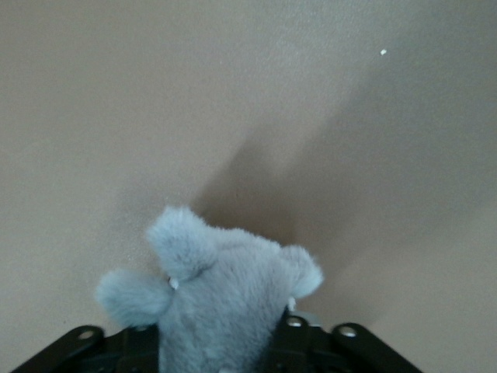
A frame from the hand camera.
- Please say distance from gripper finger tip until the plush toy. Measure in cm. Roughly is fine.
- 6 cm
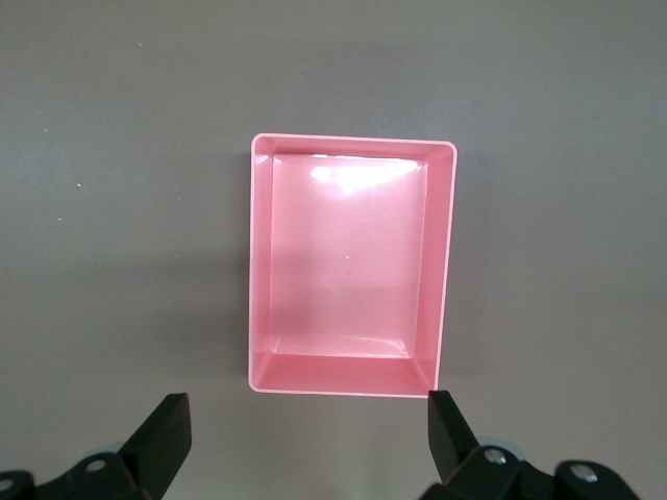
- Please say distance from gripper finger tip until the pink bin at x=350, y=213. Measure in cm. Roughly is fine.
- 43 cm
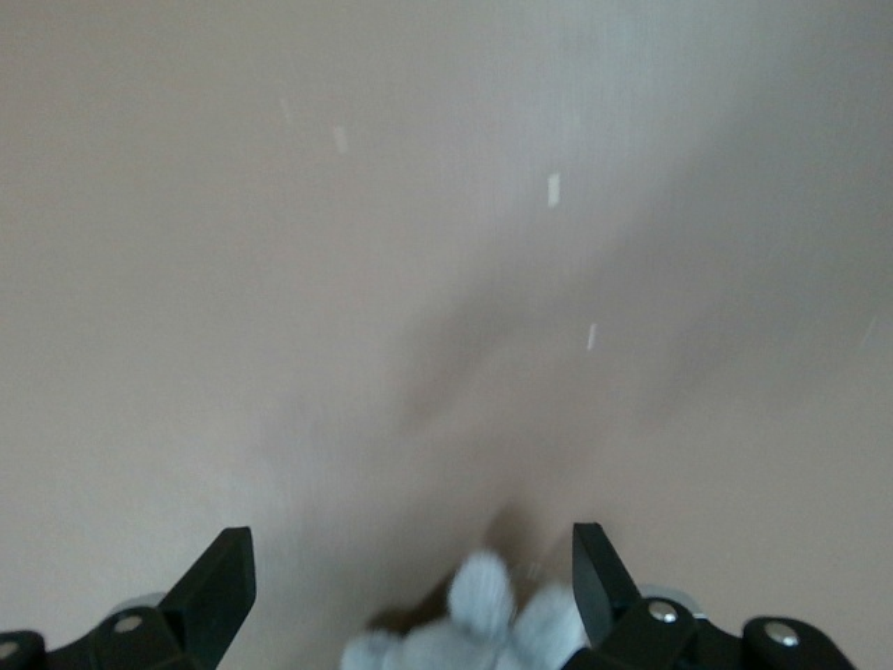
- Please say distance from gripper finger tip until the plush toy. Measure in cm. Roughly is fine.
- 5 cm
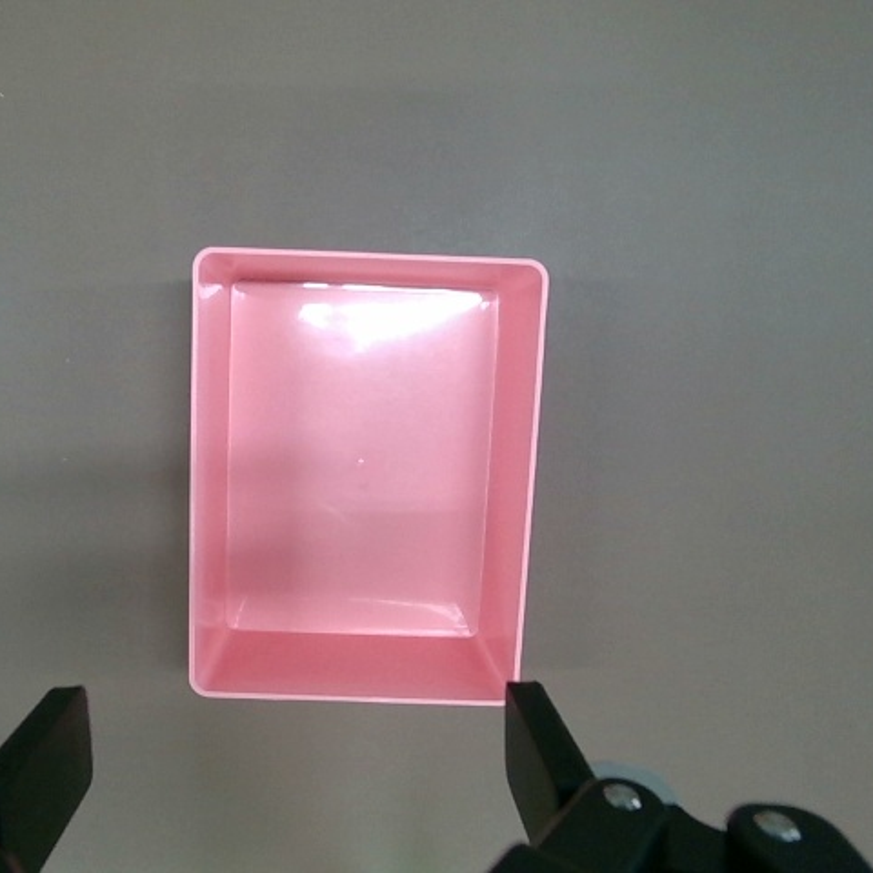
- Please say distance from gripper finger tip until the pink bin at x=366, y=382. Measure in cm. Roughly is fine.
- 43 cm
